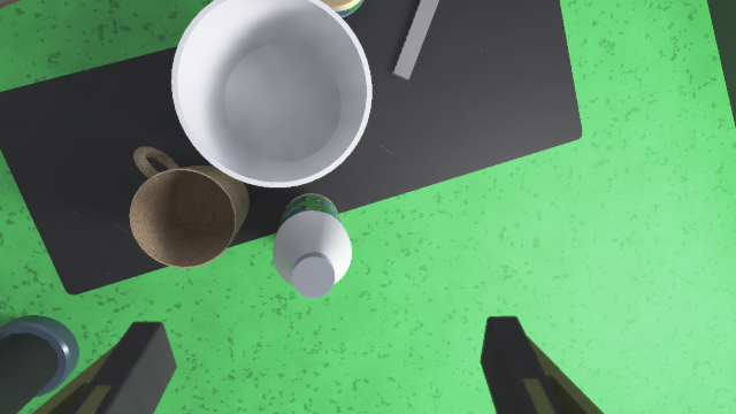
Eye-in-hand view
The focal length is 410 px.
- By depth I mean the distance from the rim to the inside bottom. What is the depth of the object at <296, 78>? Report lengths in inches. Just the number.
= 5.0
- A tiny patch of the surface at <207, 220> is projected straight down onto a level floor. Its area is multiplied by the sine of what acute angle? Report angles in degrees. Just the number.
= 90
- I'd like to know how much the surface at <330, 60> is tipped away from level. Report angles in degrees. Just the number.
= 80
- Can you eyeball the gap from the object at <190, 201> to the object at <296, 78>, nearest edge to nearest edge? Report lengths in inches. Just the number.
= 0.5
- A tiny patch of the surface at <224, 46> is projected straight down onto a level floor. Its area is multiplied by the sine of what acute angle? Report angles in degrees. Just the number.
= 6
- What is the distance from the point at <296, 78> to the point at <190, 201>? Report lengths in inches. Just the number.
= 7.2
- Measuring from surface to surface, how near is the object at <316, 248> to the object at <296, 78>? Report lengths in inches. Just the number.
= 1.0
